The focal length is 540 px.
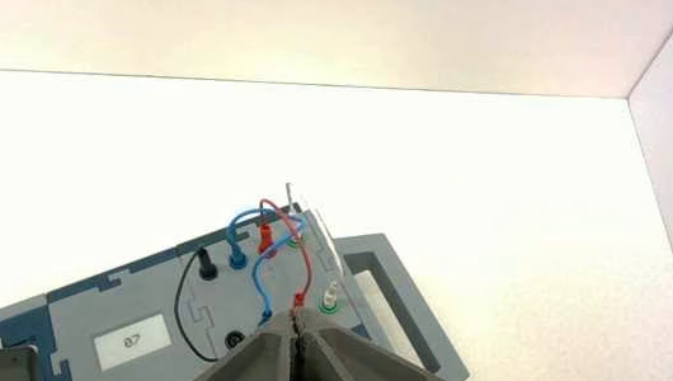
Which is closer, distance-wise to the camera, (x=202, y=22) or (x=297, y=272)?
(x=297, y=272)

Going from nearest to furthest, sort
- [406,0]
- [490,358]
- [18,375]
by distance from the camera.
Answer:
[18,375], [490,358], [406,0]

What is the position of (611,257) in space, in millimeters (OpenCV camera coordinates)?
(231, 58, 491)

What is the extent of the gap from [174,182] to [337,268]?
0.214 m

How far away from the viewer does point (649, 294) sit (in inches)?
18.62

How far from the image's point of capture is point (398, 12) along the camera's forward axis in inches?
20.46

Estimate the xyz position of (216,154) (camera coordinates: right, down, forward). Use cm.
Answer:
(-12.0, -3.6, 53.1)

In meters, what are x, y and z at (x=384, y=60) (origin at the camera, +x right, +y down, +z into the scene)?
(0.045, -0.129, 0.563)

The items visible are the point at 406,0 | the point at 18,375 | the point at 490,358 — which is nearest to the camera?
the point at 18,375

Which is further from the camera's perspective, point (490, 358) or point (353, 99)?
point (353, 99)

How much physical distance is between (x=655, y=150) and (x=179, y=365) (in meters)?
0.464

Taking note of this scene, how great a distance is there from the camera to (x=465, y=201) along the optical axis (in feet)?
1.683

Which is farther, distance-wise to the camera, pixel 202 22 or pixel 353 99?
pixel 353 99

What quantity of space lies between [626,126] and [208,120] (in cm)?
41.3

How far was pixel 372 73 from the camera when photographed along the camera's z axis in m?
0.575

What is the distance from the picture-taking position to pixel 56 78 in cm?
58.1

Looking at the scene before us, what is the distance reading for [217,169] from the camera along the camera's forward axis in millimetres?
521

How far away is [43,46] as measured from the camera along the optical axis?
556 millimetres

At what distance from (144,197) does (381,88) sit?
0.889 ft

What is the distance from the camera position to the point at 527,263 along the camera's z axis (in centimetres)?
48.0

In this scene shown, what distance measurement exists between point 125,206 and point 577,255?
1.330 feet

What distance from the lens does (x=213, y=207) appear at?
1.625 feet

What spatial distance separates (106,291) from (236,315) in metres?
0.095
